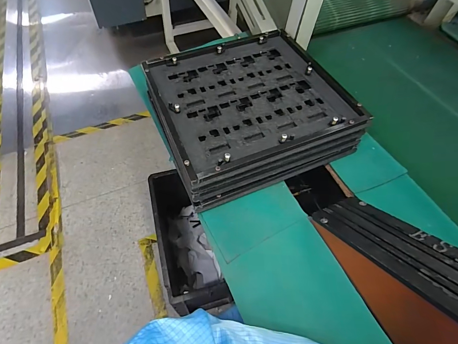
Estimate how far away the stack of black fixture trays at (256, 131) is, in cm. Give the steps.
Edge pixels: (181, 181), (367, 110)
Physical size ≈ 34.8 cm
Size in pixels = √((367 − 181)² + (181 − 110)²) = 199 px
Focal length ≈ 280 px
Distance from the camera = focal length × physical size ÷ size in pixels = 280 × 34.8 ÷ 199 = 49.0 cm
